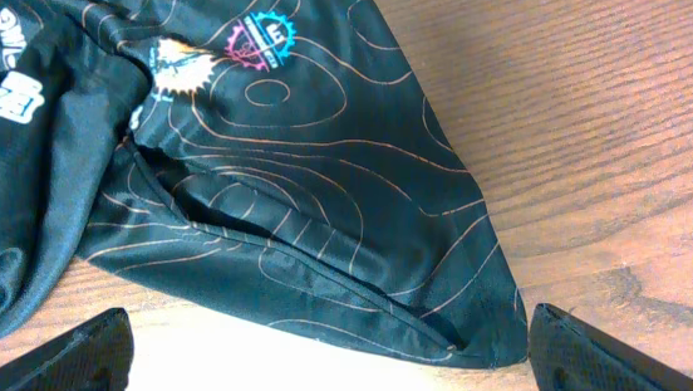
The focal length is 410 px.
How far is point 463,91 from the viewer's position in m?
0.228

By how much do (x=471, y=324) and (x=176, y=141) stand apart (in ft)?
0.604

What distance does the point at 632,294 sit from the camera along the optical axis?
20.9 cm

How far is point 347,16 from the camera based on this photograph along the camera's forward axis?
0.767 ft

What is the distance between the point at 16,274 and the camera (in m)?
0.207

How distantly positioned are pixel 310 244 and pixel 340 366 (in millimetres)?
64

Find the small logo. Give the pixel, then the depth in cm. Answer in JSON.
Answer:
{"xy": [264, 37], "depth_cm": 23.4}

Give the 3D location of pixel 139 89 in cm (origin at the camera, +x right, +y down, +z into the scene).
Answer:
(-11.7, -6.0, 22.3)

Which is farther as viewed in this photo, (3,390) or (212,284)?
(212,284)

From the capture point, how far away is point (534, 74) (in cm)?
22.8

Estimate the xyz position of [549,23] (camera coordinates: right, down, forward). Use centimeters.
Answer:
(11.4, -9.7, 23.2)

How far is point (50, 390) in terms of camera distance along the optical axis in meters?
0.067

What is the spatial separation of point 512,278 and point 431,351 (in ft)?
0.181

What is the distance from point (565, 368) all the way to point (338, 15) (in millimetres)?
210

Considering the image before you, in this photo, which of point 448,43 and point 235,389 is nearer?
point 235,389

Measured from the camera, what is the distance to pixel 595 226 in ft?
0.704

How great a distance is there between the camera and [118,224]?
222 mm
